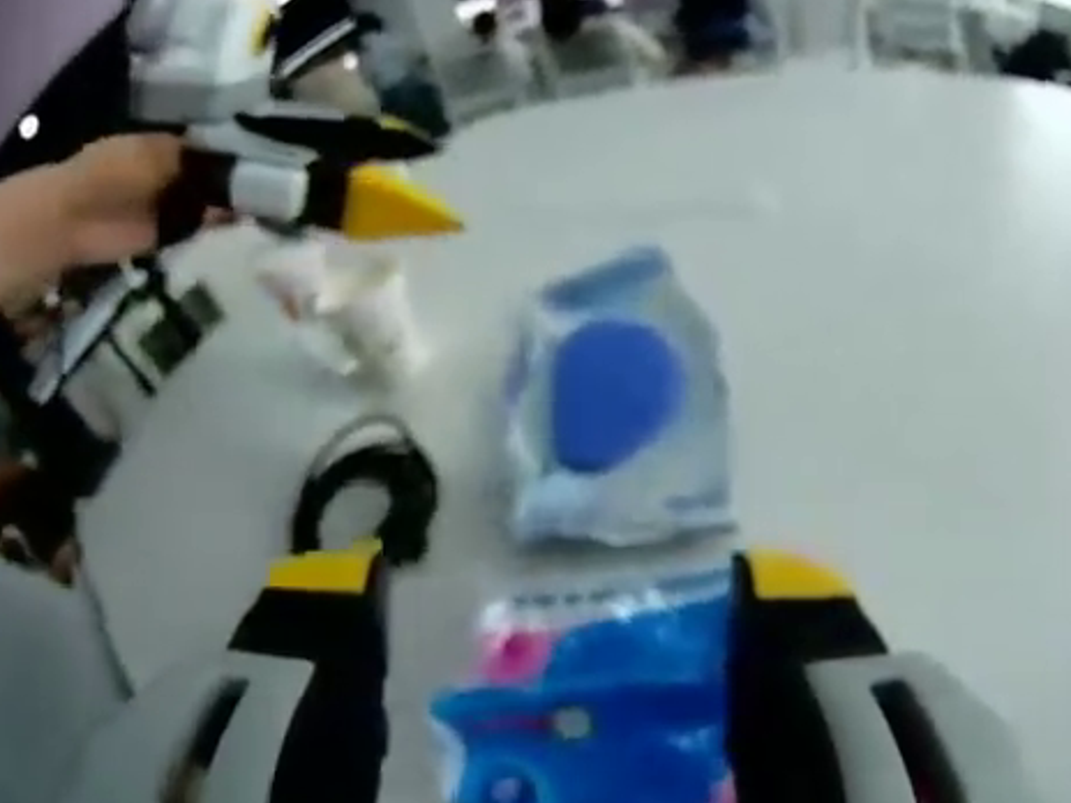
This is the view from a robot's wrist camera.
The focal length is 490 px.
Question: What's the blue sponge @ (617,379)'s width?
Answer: Measured across, the blue sponge @ (617,379) comes to 7.5 centimetres.

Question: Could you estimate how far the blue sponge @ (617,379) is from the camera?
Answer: The image puts the blue sponge @ (617,379) at a depth of 27.8 centimetres.

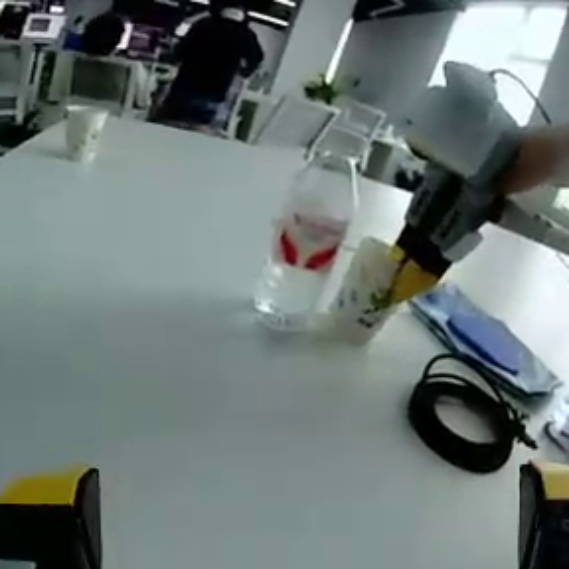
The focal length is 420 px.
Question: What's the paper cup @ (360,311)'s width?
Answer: Measured across, the paper cup @ (360,311) comes to 5.4 centimetres.

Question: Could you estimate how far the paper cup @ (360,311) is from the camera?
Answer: The image puts the paper cup @ (360,311) at a depth of 37.2 centimetres.

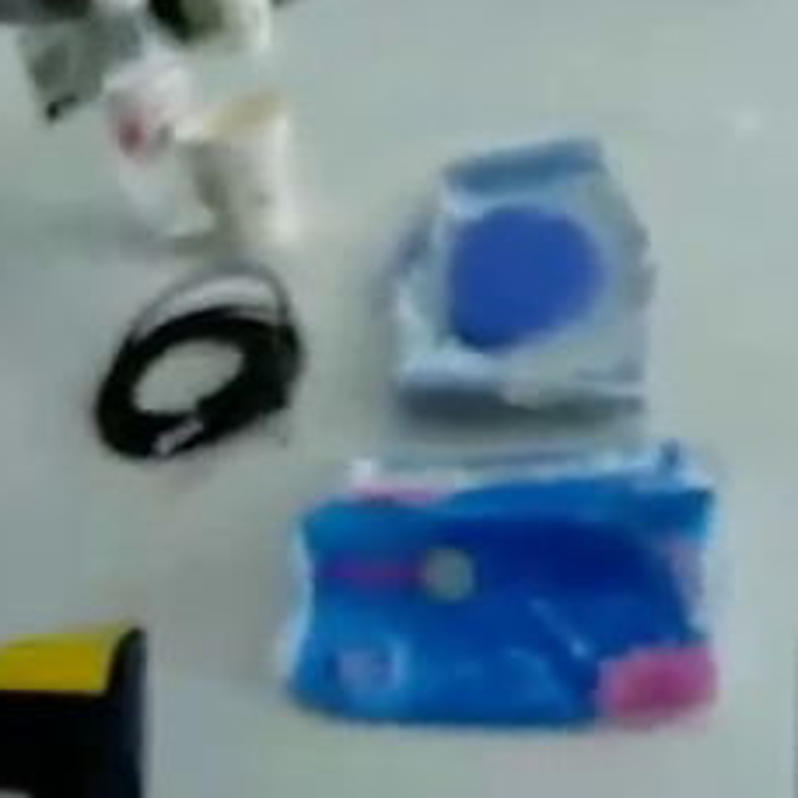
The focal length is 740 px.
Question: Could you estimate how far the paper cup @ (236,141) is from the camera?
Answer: The image puts the paper cup @ (236,141) at a depth of 39.8 centimetres.

